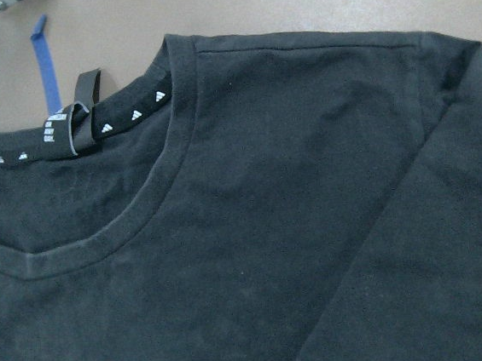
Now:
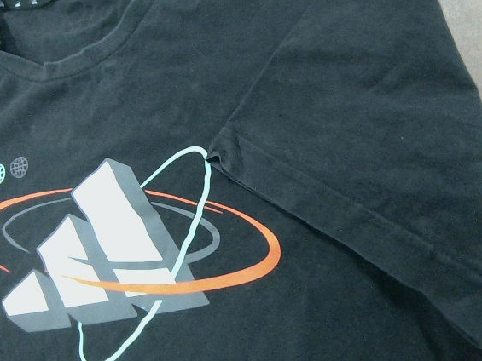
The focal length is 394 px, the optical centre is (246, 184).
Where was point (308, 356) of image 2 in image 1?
out of view
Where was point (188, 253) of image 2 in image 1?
out of view
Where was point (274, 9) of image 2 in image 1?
[342, 193]
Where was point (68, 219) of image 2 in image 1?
out of view
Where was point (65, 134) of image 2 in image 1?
[67, 354]
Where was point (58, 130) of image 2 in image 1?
[56, 347]
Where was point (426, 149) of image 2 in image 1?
out of view
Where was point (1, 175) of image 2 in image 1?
out of view
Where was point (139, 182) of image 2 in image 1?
out of view
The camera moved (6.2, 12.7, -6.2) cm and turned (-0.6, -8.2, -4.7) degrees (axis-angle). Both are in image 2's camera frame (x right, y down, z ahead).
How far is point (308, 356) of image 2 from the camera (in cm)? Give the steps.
Match in image 1: out of view, so can't triangulate
Estimated depth ~ 22.1 cm
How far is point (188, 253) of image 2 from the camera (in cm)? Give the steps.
Match in image 1: out of view, so can't triangulate
Estimated depth ~ 25.6 cm
